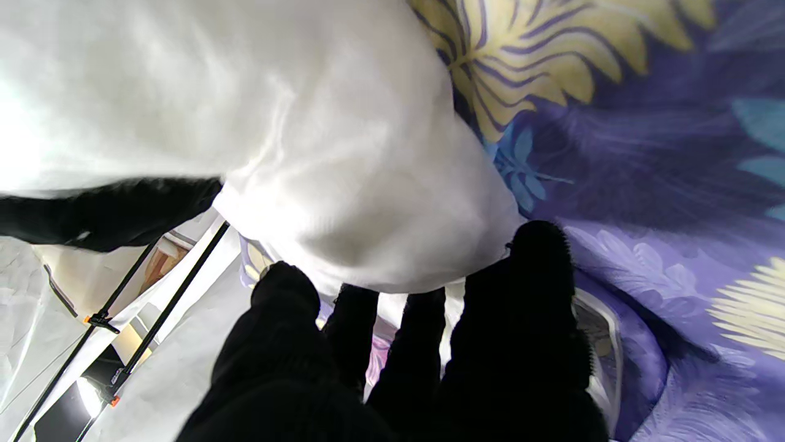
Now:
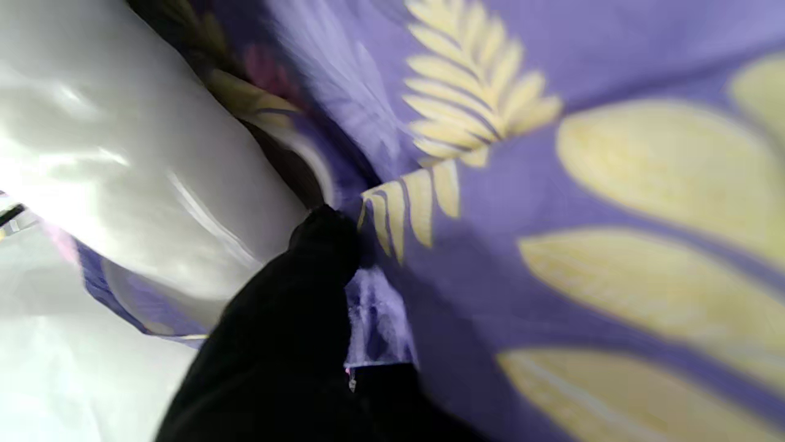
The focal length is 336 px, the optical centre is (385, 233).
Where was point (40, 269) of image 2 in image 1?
[201, 359]
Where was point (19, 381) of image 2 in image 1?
out of view
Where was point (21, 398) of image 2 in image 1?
out of view
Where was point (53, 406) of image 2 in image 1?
out of view
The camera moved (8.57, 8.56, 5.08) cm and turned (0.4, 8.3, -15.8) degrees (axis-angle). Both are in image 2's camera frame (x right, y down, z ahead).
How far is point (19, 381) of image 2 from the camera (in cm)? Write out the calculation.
In image 1: out of view, so can't triangulate
Depth by eye ≈ 56.4 cm
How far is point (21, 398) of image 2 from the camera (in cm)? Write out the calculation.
In image 1: out of view, so can't triangulate
Depth by eye ≈ 55.6 cm
